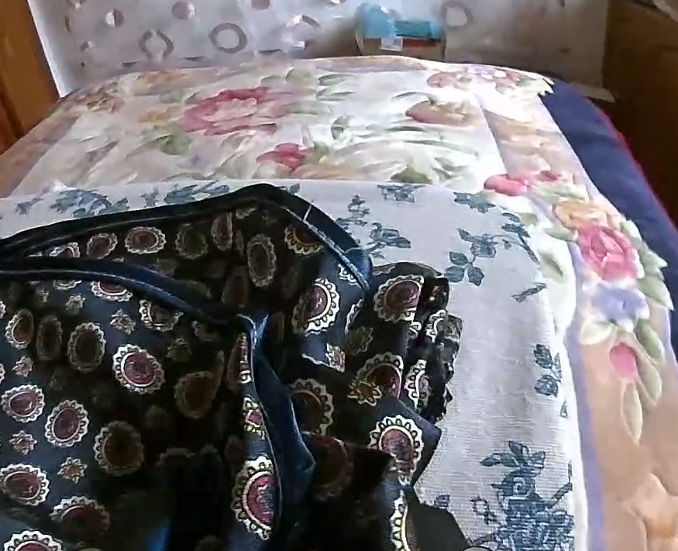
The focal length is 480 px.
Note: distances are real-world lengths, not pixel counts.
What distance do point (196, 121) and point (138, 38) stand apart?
3.913 feet

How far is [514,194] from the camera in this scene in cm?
73.5

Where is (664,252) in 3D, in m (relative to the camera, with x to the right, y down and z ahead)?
(0.530, -0.059, 0.655)

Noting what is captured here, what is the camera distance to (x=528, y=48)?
1.745 meters

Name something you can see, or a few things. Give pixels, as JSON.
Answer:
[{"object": "garment", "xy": [39, 380]}]

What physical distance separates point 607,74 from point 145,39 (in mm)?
1915

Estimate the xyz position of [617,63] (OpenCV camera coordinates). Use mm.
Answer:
(1100, -867, 1533)

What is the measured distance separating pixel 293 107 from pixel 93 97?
64.4 centimetres

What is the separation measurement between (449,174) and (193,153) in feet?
1.569

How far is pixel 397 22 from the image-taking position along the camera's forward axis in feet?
5.453

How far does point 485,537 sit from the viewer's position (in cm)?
15.6

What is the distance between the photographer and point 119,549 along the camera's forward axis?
2.74 inches

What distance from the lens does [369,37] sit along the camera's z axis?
1635 millimetres

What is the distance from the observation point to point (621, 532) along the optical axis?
0.356m

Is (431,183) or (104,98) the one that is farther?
(104,98)

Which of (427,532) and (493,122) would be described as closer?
(427,532)

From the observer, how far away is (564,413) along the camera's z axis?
19.1cm

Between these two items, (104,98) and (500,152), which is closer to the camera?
(500,152)
